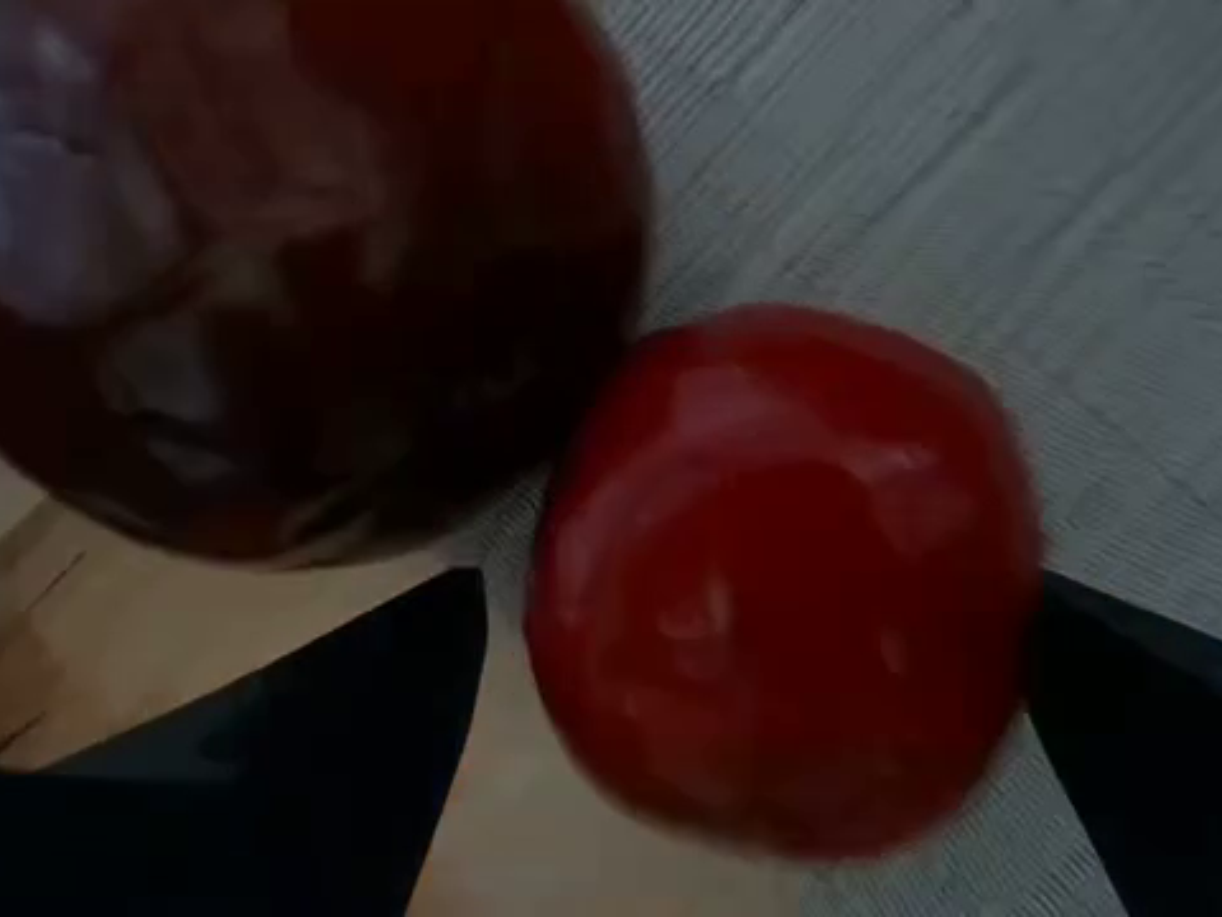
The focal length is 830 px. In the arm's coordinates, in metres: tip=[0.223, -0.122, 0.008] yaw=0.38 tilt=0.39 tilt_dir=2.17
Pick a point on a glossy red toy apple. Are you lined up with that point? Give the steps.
Glossy red toy apple: at (770, 574)
Where the gripper would land: (758, 610)
Gap right in the image ~ 0.002 m
Gap up in the image ~ 0.007 m
Image right, in the arm's axes = (cos(yaw), sin(yaw)) = (cos(0.38), sin(0.38)) = (0.929, 0.371)
Image up, in the arm's axes = (-sin(yaw), cos(yaw)) = (-0.371, 0.929)
Move = gap right * image right + gap up * image up = 0.002 * (0.929, 0.371) + 0.007 * (-0.371, 0.929) = (-0.001, 0.007) m
New position = tip + move = (0.223, -0.122) + (-0.001, 0.007) = (0.222, -0.115) m
Distance to move = sqrt((-0.001)**2 + 0.007**2) = 0.007 m
Lined up (within 0.02 m)? 0.007 < 0.02, so yes
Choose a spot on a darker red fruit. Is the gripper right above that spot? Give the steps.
Darker red fruit: at (245, 255)
Where the gripper would land: (758, 610)
Gap right in the image ~ -0.045 m
Gap up in the image ~ 0.036 m
Image right, in the arm's axes = (cos(yaw), sin(yaw)) = (cos(0.38), sin(0.38)) = (0.929, 0.371)
Image up, in the arm's axes = (-sin(yaw), cos(yaw)) = (-0.371, 0.929)
Move = gap right * image right + gap up * image up = -0.045 * (0.929, 0.371) + 0.036 * (-0.371, 0.929) = (-0.055, 0.017) m
New position = tip + move = (0.223, -0.122) + (-0.055, 0.017) = (0.168, -0.105) m
Distance to move = sqrt((-0.055)**2 + 0.017**2) = 0.058 m
Lined up (within 0.02 m)? 0.058 >= 0.02, so no
